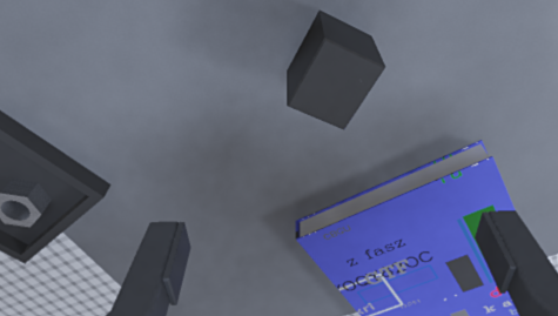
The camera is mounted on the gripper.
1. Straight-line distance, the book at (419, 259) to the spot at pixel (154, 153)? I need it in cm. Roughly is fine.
19 centimetres.
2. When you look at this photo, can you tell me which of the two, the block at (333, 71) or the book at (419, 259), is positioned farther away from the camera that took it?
The book.
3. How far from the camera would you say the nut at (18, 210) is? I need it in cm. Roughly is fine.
28 centimetres.
